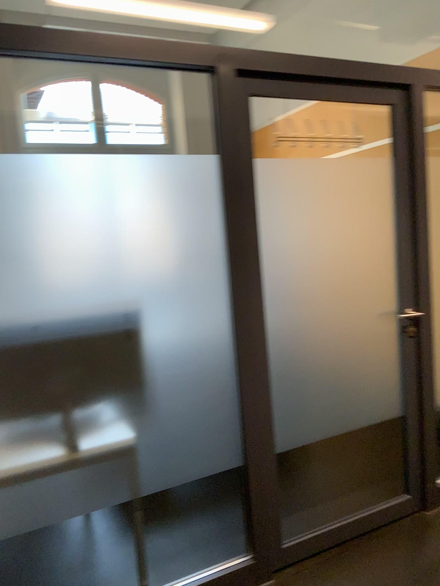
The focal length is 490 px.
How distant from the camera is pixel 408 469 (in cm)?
245

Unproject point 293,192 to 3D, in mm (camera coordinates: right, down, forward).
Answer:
(300, -410, 2023)

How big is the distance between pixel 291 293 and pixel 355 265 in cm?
37

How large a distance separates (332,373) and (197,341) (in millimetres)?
698

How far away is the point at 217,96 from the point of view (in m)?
1.80

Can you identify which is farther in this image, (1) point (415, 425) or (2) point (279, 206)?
(1) point (415, 425)

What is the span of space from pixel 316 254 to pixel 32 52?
1295mm

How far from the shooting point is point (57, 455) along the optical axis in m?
1.67

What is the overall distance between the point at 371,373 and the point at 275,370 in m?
0.54

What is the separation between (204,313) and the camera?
1858 mm

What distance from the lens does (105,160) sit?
165cm

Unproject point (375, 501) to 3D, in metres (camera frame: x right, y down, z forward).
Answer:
(0.79, 1.07, 2.49)

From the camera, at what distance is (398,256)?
7.57 feet

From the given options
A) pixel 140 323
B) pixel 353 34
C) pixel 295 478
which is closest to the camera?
pixel 140 323

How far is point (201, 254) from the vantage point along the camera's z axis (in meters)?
1.84

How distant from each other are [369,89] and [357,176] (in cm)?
38

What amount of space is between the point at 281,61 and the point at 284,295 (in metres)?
0.93

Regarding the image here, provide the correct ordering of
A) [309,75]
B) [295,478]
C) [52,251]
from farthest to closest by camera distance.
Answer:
[295,478], [309,75], [52,251]

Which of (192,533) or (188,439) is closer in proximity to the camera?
(188,439)

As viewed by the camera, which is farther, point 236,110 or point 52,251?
point 236,110

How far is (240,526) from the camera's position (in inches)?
94.2

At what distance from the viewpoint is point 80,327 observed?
5.43 ft

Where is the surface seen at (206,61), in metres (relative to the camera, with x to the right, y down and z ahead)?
(-0.05, -0.83, 1.77)
